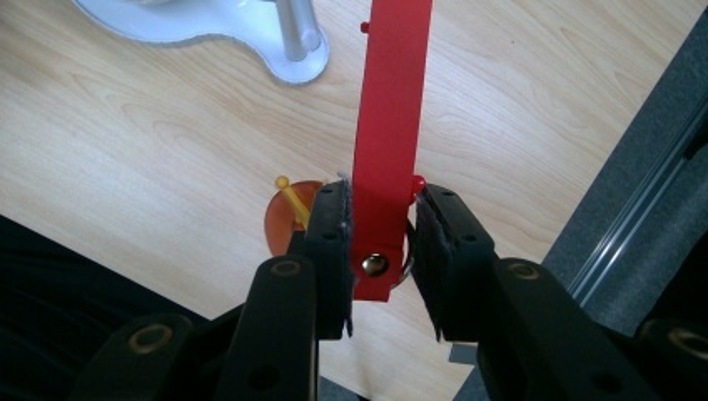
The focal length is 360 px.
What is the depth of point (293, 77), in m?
0.320
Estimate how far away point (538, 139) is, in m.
0.368
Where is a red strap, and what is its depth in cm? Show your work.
Location: (399, 25)
Endpoints: (357, 145), (415, 152)
Apparent span = sqrt((415 - 357)^2 + (152 - 145)^2) = 58 px
Real span ≈ 1.4 cm
Distance = focal length * real span / apparent span = 360 * 1.4 / 58 = 8.7 cm
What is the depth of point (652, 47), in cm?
36.9
